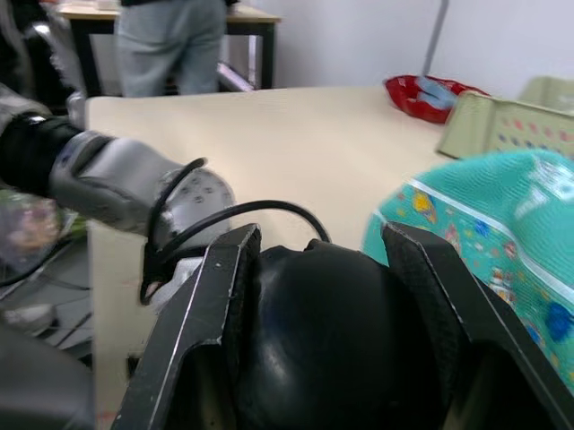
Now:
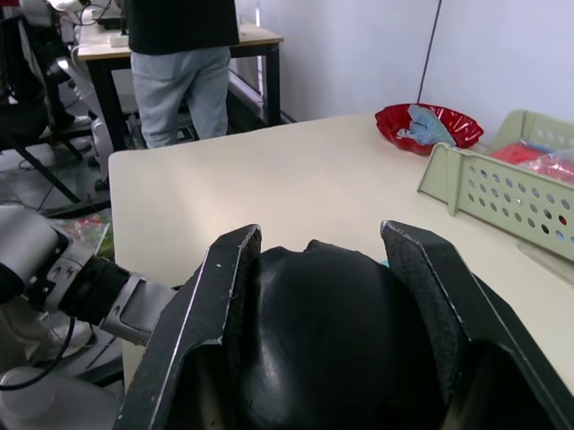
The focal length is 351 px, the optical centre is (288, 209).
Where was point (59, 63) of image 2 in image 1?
[38, 28]
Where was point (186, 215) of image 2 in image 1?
[176, 161]
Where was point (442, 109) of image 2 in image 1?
[452, 83]
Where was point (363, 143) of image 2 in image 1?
[371, 110]
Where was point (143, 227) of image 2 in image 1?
hidden
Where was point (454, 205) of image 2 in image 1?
hidden
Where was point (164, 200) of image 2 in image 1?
[151, 146]
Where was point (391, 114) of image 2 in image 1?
[401, 82]
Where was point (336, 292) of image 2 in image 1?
on the gripper
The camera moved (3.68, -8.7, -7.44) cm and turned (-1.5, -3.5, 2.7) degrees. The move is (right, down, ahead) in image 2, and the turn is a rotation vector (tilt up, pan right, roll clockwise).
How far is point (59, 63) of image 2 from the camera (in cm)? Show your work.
Match in image 1: (38, 28)
Lens distortion: too large to triangulate
Estimated depth: about 153.5 cm
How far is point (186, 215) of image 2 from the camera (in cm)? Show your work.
Match in image 1: (176, 161)
Lens distortion: small
Corrected for the turn = (176, 161) rotated by (1.5, 3.5, -2.7) degrees = (197, 157)
Parallax in y = 157 - 215 = -58 px
Pixels from centre = 157 - 209 = -52 px
Depth = (focal length * move down - pixels from centre * move ahead) / parallax = (351 * (-8.7) - (-52) * (-7.44)) / (-58) = (-3053.7 - 386.88) / (-58) = -3440.58 / (-58) = 59.3 cm
